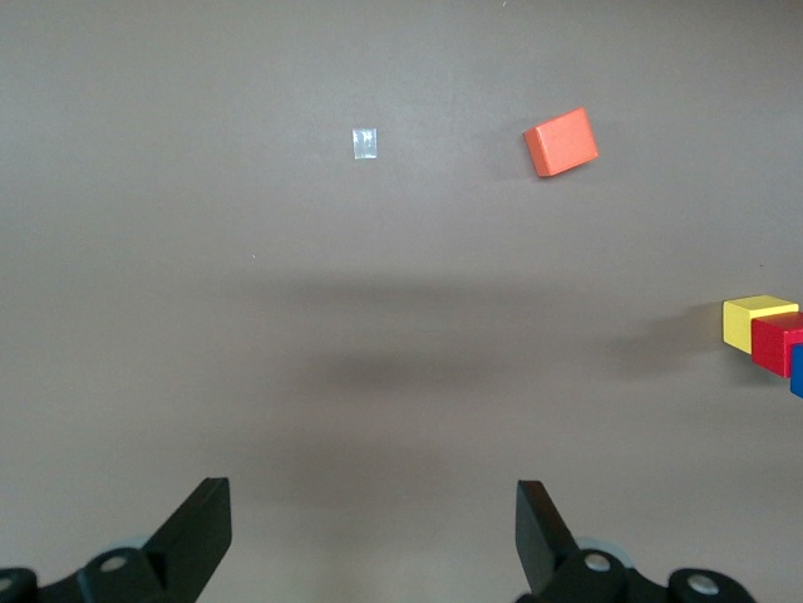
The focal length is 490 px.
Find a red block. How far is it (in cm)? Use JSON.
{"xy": [779, 332], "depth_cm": 46.6}
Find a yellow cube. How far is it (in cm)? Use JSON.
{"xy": [740, 310], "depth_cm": 51.6}
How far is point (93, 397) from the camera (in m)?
0.578
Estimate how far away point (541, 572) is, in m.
0.123
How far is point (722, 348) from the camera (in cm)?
55.3
